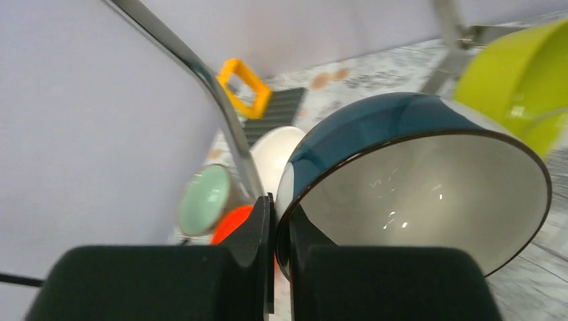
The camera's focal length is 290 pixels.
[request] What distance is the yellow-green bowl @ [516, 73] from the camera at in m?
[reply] Estimated at 0.187 metres.
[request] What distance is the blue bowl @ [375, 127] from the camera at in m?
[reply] Estimated at 0.100 metres.
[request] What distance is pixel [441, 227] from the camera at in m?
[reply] Estimated at 0.161 metres.
